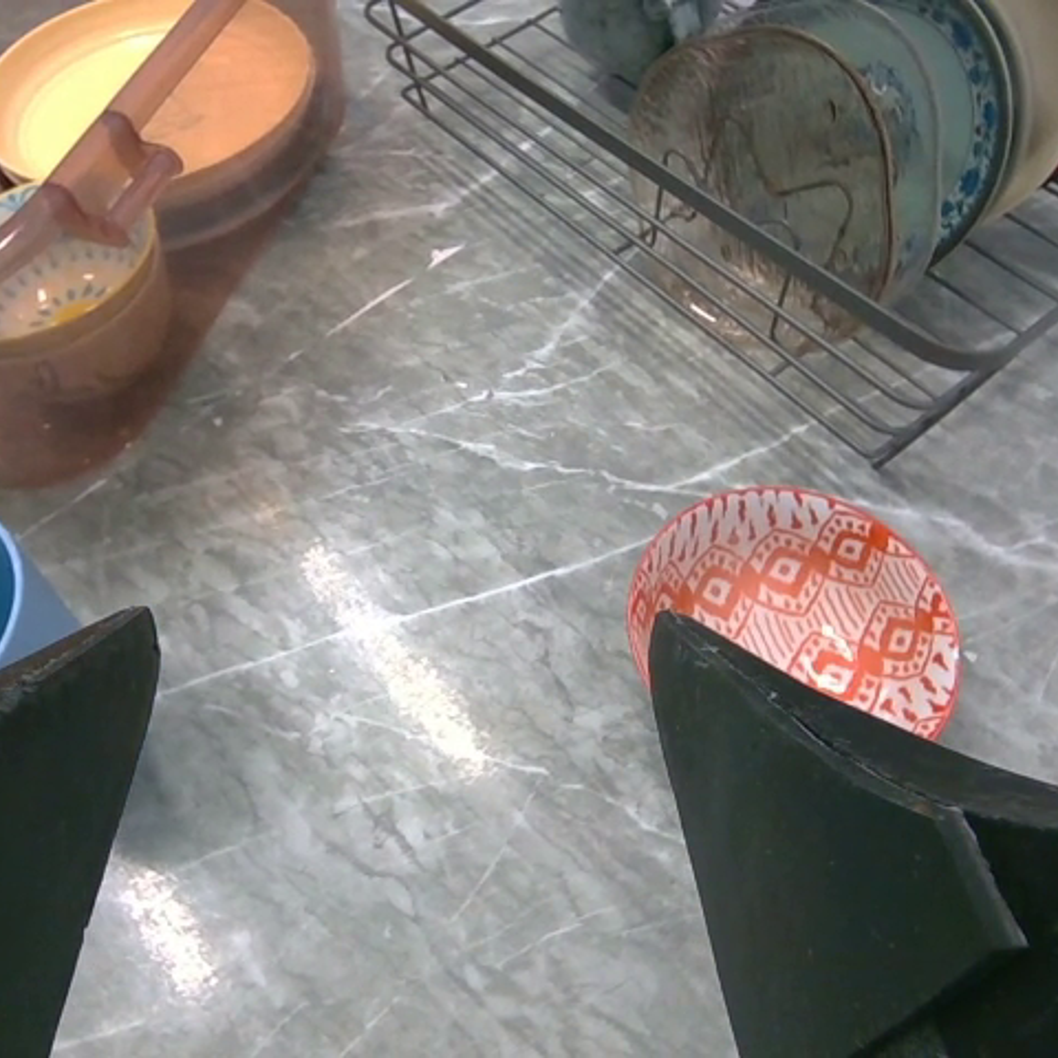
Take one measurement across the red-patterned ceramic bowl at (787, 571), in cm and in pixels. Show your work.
True span: about 11.5 cm
Edges: (637, 570), (957, 631)
Span in the image = sqrt((957 - 637)^2 + (631 - 570)^2) = 326 px
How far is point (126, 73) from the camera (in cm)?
55.4
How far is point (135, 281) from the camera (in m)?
0.408
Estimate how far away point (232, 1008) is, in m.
0.324
